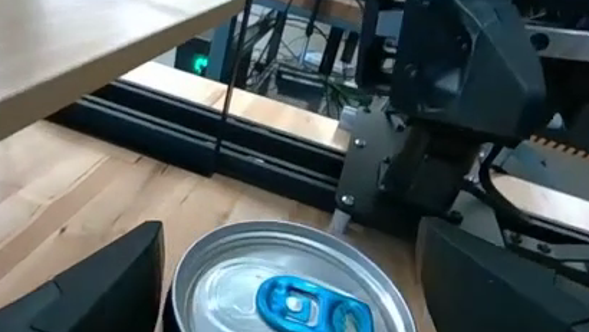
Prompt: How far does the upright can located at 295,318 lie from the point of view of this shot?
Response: Somewhere near 9.2 cm.

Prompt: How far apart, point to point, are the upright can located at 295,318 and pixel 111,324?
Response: Roughly 3.6 cm in a straight line.

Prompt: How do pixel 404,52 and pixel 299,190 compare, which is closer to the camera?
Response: It looks like pixel 404,52 is nearer.

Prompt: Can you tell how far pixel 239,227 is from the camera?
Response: Close to 10.9 cm.

